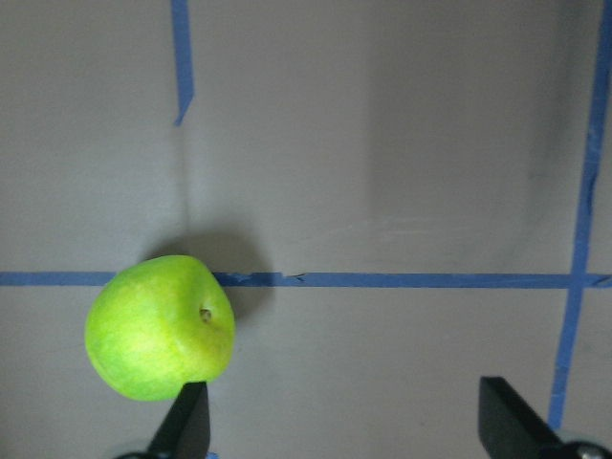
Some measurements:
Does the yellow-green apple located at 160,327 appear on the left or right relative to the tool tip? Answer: left
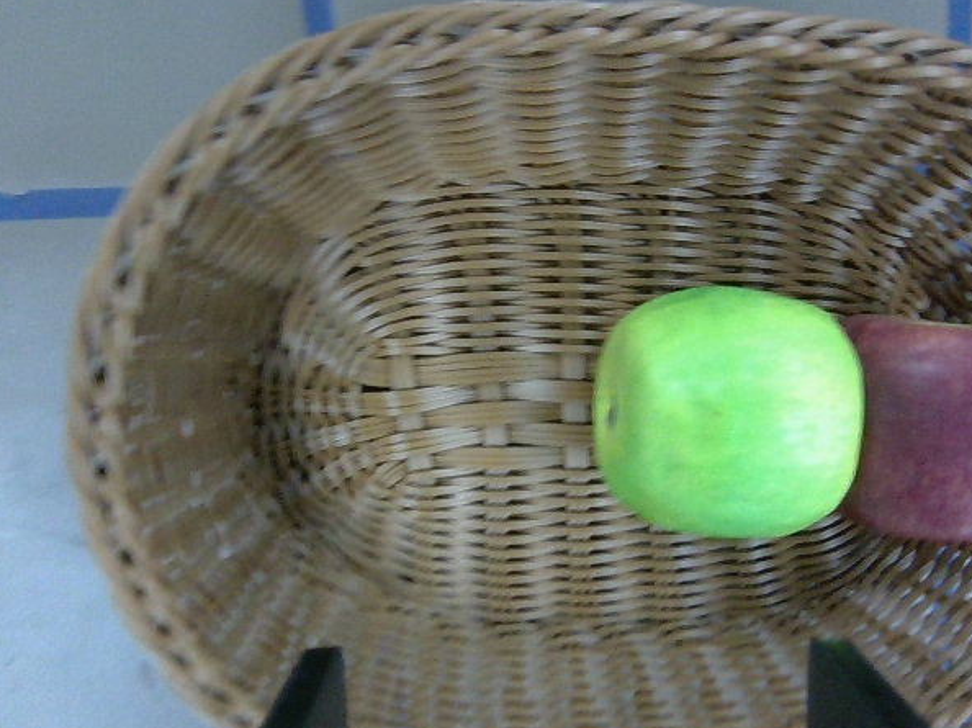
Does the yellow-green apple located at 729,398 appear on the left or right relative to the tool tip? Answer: right
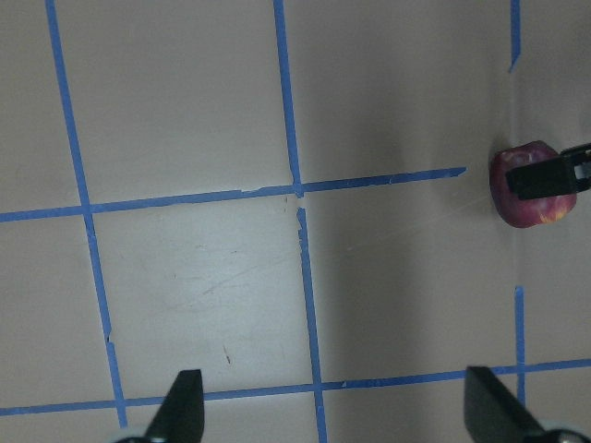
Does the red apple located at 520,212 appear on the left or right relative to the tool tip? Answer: right
